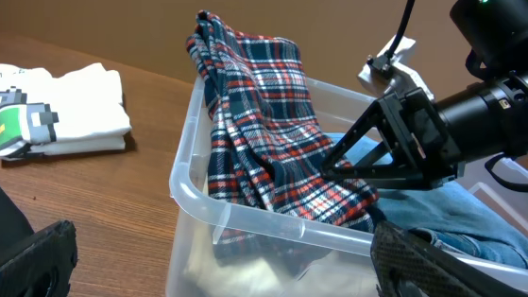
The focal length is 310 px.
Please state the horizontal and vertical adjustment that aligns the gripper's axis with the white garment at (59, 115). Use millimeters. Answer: The sideways and vertical offset from the gripper's axis to the white garment at (59, 115) is 188 millimeters left and 67 millimeters down.
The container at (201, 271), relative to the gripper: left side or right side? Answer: From the hand's current position, the container at (201, 271) is to the left.
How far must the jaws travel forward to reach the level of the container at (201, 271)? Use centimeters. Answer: Along the gripper's pointing direction, the container at (201, 271) lies ahead of the fingertips by 8.8 centimeters.
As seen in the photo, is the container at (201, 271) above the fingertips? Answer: No.
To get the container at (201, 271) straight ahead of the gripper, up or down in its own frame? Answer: For pointing at the container at (201, 271), the required vertical shift in the tool frame is down.
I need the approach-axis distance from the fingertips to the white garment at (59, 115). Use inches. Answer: In the pointing direction, the distance still to close between the jaws and the white garment at (59, 115) is 9.6 inches.
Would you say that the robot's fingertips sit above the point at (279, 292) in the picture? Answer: Yes.
